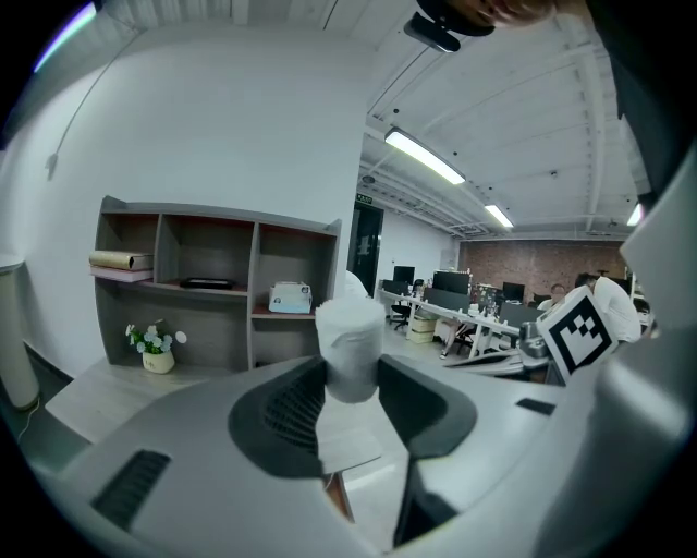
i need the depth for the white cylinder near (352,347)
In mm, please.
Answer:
Approximately 87 mm.
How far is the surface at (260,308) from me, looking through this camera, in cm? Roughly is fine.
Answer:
Approximately 50 cm.
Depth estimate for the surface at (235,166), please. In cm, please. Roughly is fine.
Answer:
Approximately 46 cm.
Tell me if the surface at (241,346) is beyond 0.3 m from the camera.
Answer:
Yes.
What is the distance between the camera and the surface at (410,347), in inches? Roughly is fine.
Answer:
Approximately 101 in.
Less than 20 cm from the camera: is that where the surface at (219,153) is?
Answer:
No.
